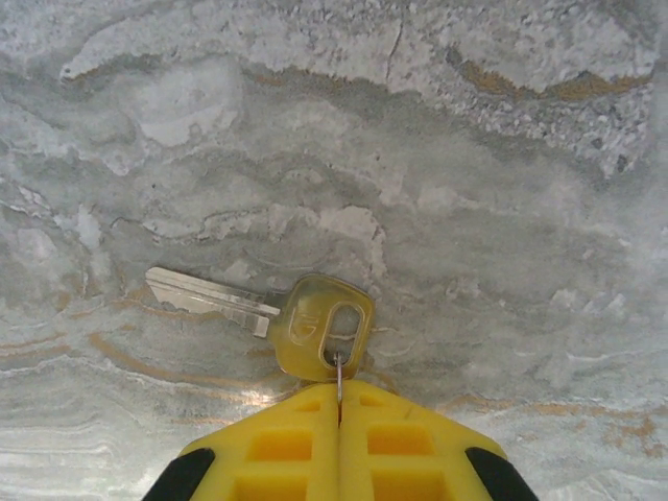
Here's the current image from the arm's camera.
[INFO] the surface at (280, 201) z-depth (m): 0.089
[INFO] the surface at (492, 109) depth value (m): 0.082
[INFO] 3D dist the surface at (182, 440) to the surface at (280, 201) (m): 0.068
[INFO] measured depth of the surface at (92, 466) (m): 0.108
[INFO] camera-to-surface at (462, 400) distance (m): 0.097
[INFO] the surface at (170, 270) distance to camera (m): 0.094
